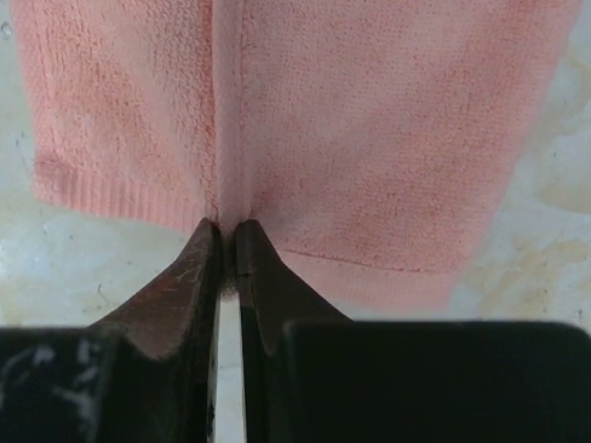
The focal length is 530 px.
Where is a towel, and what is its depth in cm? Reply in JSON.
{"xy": [294, 19], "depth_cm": 15.5}
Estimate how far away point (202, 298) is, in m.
0.089
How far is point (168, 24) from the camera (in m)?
0.143
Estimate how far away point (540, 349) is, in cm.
3.3
